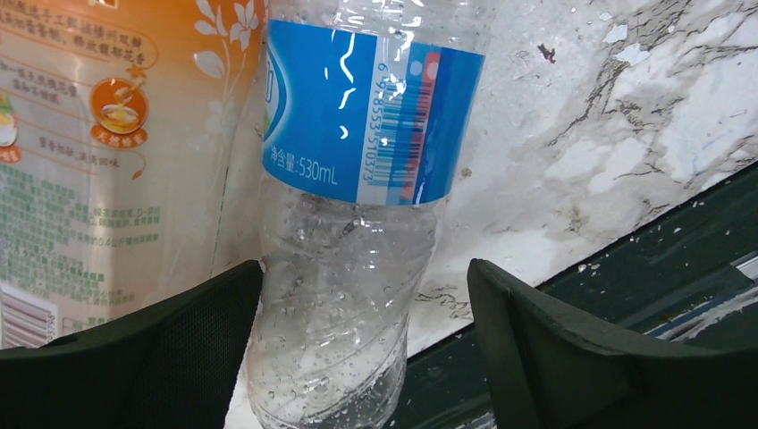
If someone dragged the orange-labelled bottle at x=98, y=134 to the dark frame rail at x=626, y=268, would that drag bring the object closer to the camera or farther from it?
Farther

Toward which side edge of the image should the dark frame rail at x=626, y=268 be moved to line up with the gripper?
Left

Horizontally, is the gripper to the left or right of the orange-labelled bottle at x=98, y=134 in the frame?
Right

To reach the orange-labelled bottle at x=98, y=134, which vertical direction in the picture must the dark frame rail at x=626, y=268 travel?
Up

